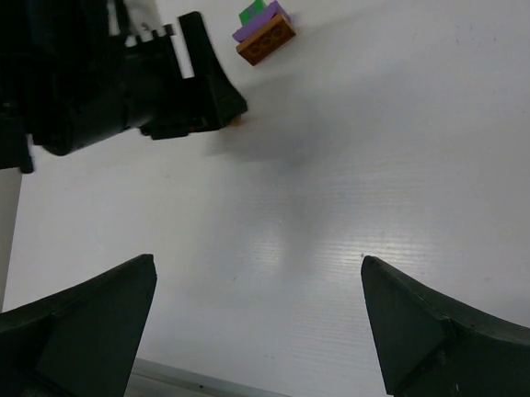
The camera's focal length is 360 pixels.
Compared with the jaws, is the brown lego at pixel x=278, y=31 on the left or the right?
Hmm, right.
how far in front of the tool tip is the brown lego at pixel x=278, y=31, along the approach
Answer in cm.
That'd be 33.7 centimetres.
